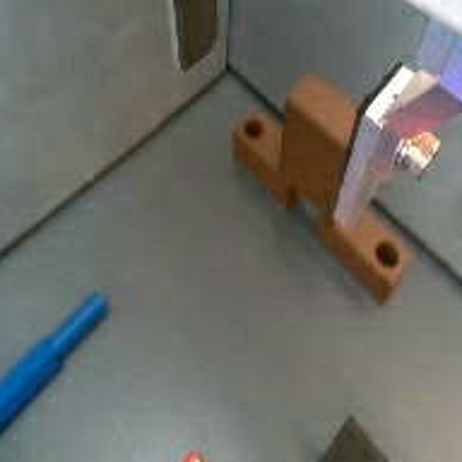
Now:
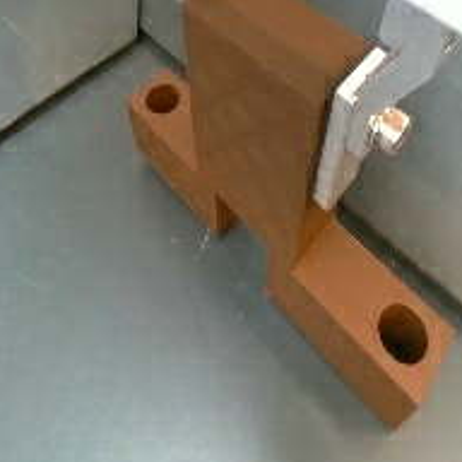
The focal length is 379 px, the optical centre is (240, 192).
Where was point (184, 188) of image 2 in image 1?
[267, 176]
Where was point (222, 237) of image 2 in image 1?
[289, 208]
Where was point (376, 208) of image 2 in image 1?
[378, 192]
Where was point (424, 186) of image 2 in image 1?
[405, 182]
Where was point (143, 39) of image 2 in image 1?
[228, 72]
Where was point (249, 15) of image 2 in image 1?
[321, 100]
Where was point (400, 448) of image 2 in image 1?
[385, 313]
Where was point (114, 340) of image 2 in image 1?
[235, 257]
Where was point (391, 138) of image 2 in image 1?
moved
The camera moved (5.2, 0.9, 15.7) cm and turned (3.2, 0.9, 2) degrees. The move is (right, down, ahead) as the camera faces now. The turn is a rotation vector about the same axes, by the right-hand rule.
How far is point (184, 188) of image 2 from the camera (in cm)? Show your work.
Match in image 1: (267, 176)
Lens distortion: small
Corrected for the turn = (267, 176) rotated by (-3.2, -0.9, -2) degrees = (261, 196)
Disparity in x = 261 − 184 = 77 px
Pixels from centre = 261 − 240 = 21 px
Depth = (focal length × move right − pixels from centre × move ahead) ÷ disparity = (379 × 5.2 − 21 × 15.7) ÷ 77 = (1970.8 − 329.7) ÷ 77 = 1641.1 ÷ 77 = 21.3 cm
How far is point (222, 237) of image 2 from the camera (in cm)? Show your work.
Match in image 1: (289, 208)
Lens distortion: small, but non-square pixels can throw off triangulation
Estimated depth ≈ 20.9 cm
